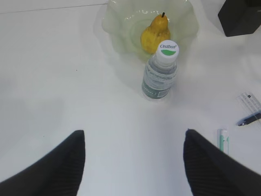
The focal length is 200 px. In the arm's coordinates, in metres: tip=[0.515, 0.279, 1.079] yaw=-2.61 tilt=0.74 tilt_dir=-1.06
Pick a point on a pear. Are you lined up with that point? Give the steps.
Pear: at (155, 32)
Where the gripper would land if lowered vertically: (128, 161)
Offset right in the image ≈ 0.054 m
Offset up in the image ≈ 0.259 m
Image right, in the arm's axes = (cos(yaw), sin(yaw)) = (cos(-2.61), sin(-2.61)) = (-0.862, -0.507)
Image up, in the arm's axes = (-sin(yaw), cos(yaw)) = (0.507, -0.862)
Move = offset right × image right + offset up × image up = 0.054 × (-0.862, -0.507) + 0.259 × (0.507, -0.862) = (0.085, -0.251) m
Target = tip + move = (0.515, 0.279) + (0.085, -0.251) = (0.600, 0.028) m
Distance to move = √(0.085² + (-0.251)²) = 0.265 m
Lined up (within 0.02 m)? 0.265 ≥ 0.02, so no
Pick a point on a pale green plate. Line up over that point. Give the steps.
Pale green plate: at (118, 24)
Where the gripper would land if lowered vertically: (128, 161)
Offset right in the image ≈ -0.030 m
Offset up in the image ≈ 0.316 m
Image right, in the arm's axes = (cos(yaw), sin(yaw)) = (cos(-2.61), sin(-2.61)) = (-0.862, -0.507)
Image up, in the arm's axes = (-sin(yaw), cos(yaw)) = (0.507, -0.862)
Move = offset right × image right + offset up × image up = -0.030 × (-0.862, -0.507) + 0.316 × (0.507, -0.862) = (0.186, -0.257) m
Target = tip + move = (0.515, 0.279) + (0.186, -0.257) = (0.701, 0.022) m
Distance to move = √(0.186² + (-0.257)²) = 0.317 m
Lined up already (within 0.02 m)? 0.317 ≥ 0.02, so no
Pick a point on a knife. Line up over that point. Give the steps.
Knife: at (222, 140)
Where the gripper would land if lowered vertically: (128, 161)
Offset right in the image ≈ 0.190 m
Offset up in the image ≈ 0.040 m
Image right, in the arm's axes = (cos(yaw), sin(yaw)) = (cos(-2.61), sin(-2.61)) = (-0.862, -0.507)
Image up, in the arm's axes = (-sin(yaw), cos(yaw)) = (0.507, -0.862)
Move = offset right × image right + offset up × image up = 0.190 × (-0.862, -0.507) + 0.040 × (0.507, -0.862) = (-0.144, -0.131) m
Target = tip + move = (0.515, 0.279) + (-0.144, -0.131) = (0.371, 0.148) m
Distance to move = √((-0.144)² + (-0.131)²) = 0.195 m
Lined up already (within 0.02 m)? 0.195 ≥ 0.02, so no
